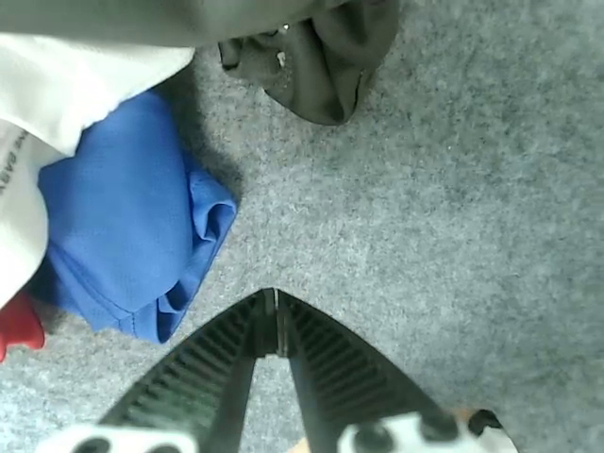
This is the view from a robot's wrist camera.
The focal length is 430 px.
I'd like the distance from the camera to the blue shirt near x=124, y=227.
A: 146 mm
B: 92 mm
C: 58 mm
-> A: 146 mm
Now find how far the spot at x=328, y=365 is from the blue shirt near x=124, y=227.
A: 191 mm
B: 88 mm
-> B: 88 mm
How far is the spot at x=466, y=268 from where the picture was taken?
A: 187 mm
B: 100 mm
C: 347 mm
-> A: 187 mm
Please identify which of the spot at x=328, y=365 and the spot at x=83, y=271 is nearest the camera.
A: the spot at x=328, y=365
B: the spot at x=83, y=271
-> A: the spot at x=328, y=365
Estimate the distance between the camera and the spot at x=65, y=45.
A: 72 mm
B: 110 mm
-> B: 110 mm
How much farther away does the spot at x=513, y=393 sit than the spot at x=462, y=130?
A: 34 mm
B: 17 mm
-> A: 34 mm
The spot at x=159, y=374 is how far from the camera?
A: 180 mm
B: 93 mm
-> B: 93 mm
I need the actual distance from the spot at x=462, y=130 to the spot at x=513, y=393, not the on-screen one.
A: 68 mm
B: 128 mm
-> B: 128 mm
